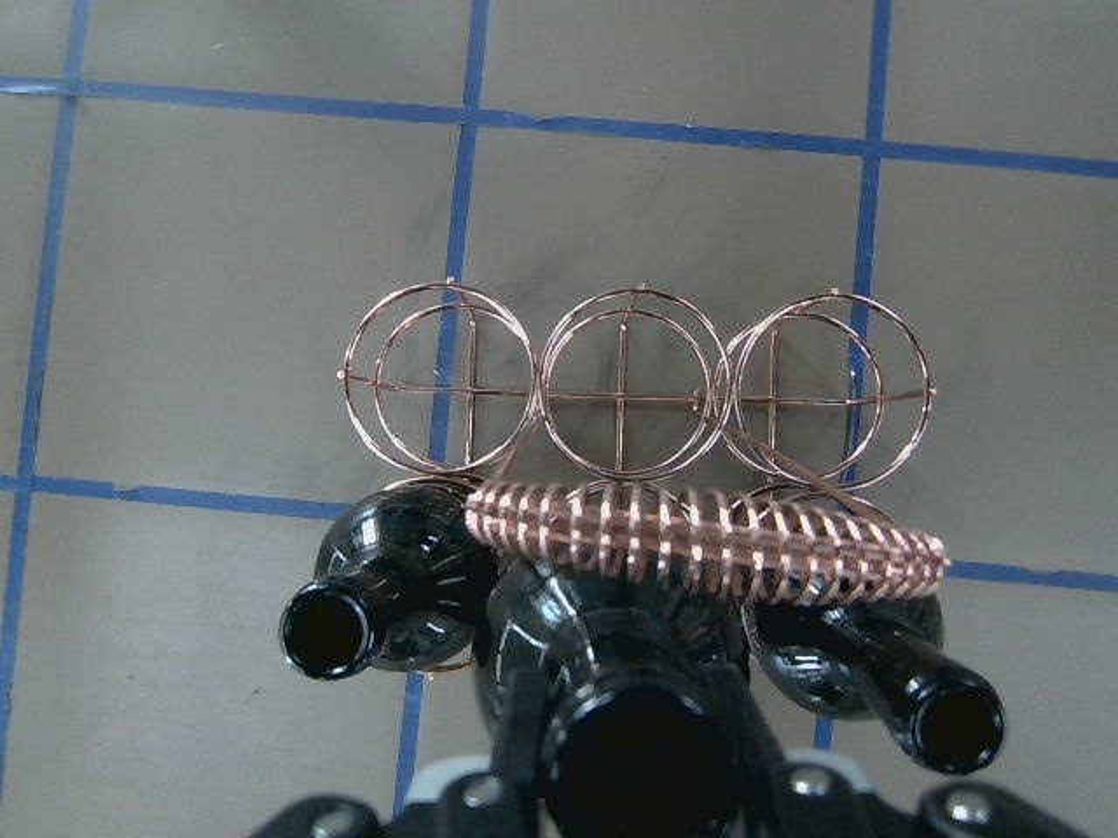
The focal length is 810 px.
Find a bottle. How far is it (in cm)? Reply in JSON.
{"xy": [393, 597], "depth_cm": 23.9}
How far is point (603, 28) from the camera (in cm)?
47.6
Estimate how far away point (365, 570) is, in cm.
24.0
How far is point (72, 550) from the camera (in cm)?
48.0
